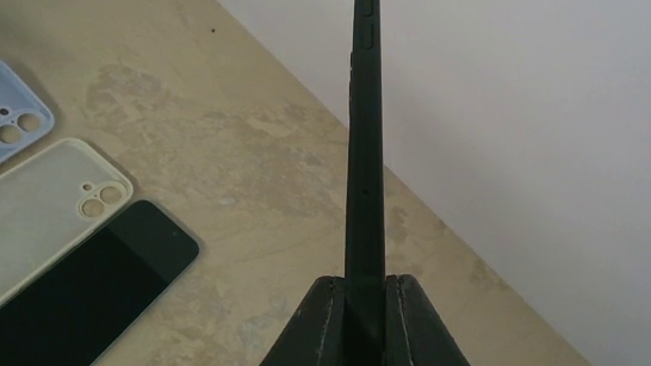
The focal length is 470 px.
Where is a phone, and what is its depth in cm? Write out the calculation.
Pixel: (54, 329)
Endpoints: (55, 265), (122, 331)
Apparent span = √((122 − 55)² + (331 − 265)²) = 94 px
True span ≈ 6.8 cm
Distance from the camera = focal length × true span / apparent span = 470 × 6.8 / 94 = 34.0 cm
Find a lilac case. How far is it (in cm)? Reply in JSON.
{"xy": [17, 118], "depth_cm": 37.8}
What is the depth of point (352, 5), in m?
0.49
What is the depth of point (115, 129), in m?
0.42
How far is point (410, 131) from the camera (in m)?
0.54
